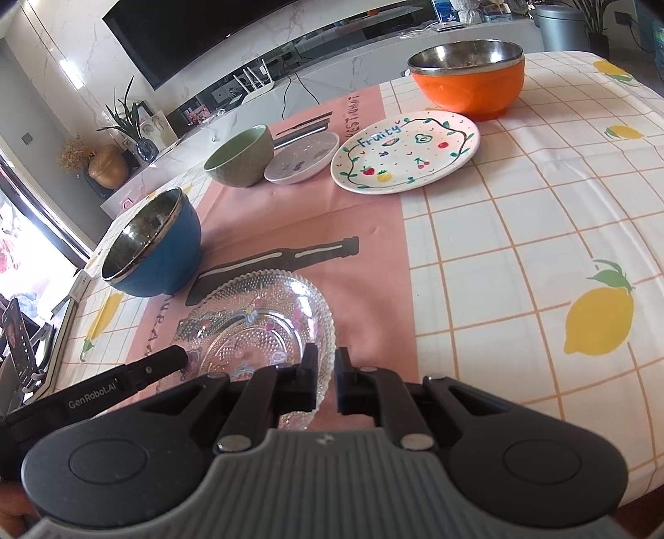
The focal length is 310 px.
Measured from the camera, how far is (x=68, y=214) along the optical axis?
5.838 ft

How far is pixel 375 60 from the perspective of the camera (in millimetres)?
1138

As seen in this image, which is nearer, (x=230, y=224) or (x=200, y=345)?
(x=200, y=345)

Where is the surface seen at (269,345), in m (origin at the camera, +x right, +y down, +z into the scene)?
(-0.034, 0.039, 0.179)

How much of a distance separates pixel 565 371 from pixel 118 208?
2.575 meters

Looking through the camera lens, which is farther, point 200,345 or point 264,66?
point 264,66

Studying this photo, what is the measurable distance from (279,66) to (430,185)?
5.205 feet

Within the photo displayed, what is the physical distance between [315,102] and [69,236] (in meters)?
2.151

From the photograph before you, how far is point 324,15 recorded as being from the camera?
115.4 centimetres

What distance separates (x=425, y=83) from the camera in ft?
0.788

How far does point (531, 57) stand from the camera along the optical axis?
32.2 cm

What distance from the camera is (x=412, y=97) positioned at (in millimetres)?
350

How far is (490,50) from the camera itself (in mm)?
234

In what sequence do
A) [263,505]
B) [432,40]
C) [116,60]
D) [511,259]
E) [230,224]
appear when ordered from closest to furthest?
[263,505] → [511,259] → [230,224] → [432,40] → [116,60]

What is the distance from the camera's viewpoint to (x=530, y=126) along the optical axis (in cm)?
22.2

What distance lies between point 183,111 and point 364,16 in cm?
123.1

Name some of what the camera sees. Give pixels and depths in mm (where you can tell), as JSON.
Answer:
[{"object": "blue steel-lined bowl", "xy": [154, 245], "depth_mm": 239}, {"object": "green bowl", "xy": [243, 156], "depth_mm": 323}, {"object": "stand", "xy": [45, 348]}, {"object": "orange bowl", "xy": [469, 79], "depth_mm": 206}, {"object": "small white dish", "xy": [303, 158], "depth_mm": 348}, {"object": "lemon-print checked cloth", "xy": [519, 232], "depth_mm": 167}]

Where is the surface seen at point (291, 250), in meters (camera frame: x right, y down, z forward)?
(-0.029, -0.024, 0.253)
